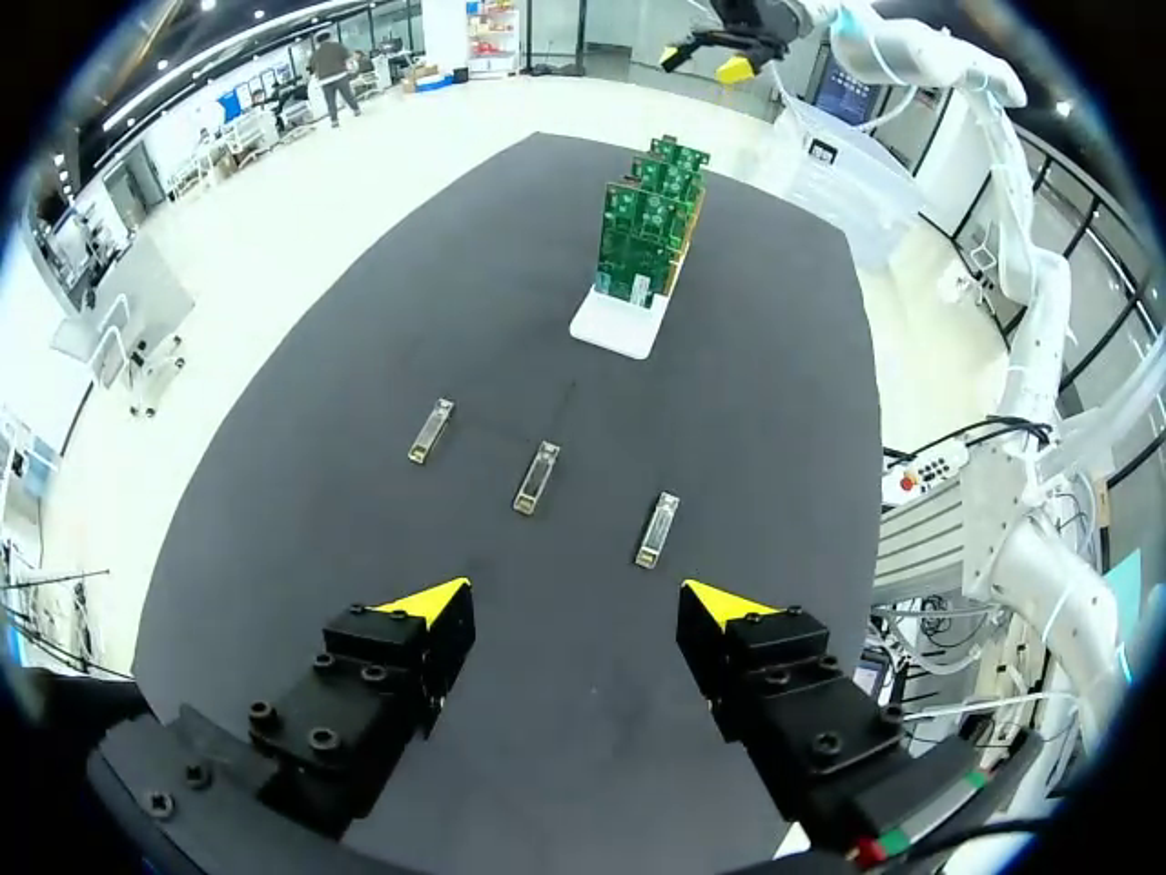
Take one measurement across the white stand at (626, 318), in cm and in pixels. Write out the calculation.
Real span ≈ 7.9 cm
Edges: (584, 303), (657, 329)
Span in pixels = sqrt((657 - 584)^2 + (329 - 303)^2) = 77 px
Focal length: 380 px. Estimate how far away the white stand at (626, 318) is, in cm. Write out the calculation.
Distance from the camera = focal length * real span / span in pixels = 380 * 7.9 / 77 = 39.0 cm
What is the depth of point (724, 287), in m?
0.42
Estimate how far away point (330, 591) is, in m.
0.23
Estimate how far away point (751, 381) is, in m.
0.36
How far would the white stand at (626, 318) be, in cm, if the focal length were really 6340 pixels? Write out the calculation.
Distance from the camera = focal length * real span / span in pixels = 6340 * 7.9 / 77 = 650.5 cm
